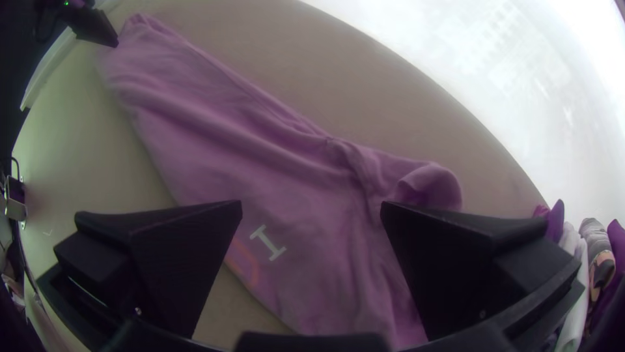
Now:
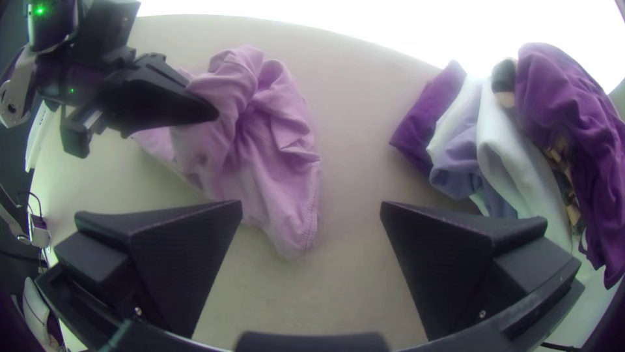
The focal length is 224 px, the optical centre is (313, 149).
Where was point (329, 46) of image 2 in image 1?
[470, 137]
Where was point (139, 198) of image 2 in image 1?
hidden
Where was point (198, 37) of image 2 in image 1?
[295, 36]
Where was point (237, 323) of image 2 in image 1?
out of view
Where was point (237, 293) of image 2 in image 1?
out of view
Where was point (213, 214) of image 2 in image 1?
on the gripper
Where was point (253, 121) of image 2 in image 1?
hidden
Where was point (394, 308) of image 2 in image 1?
out of view
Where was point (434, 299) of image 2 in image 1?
on the gripper
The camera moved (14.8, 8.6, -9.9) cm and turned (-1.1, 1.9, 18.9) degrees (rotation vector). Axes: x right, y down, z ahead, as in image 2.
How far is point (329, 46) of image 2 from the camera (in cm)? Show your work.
Same point in image 1: (470, 137)
Lens distortion: too large to triangulate
Depth by eye: about 33.5 cm
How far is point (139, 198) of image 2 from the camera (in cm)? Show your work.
Same point in image 1: hidden, so can't triangulate
Depth by eye: about 24.7 cm
